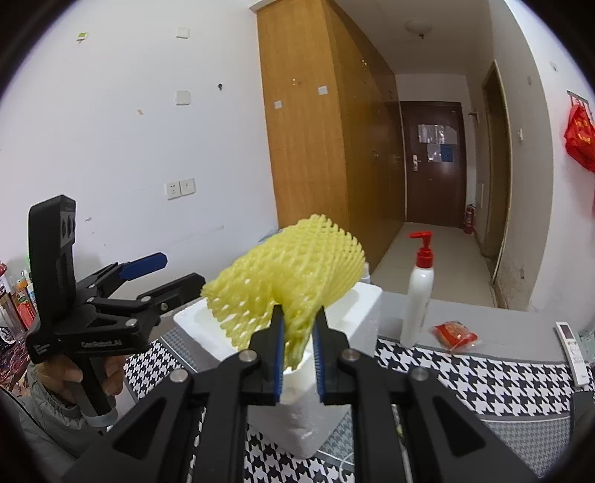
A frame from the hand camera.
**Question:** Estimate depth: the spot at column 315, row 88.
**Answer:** The camera is 119.0 cm from the spot at column 315, row 88.

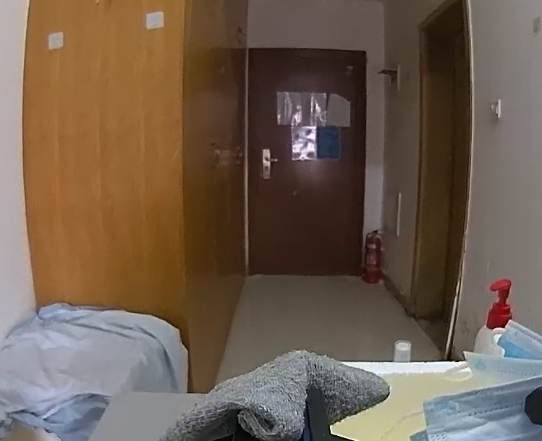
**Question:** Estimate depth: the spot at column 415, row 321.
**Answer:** The camera is 289.1 cm from the spot at column 415, row 321.

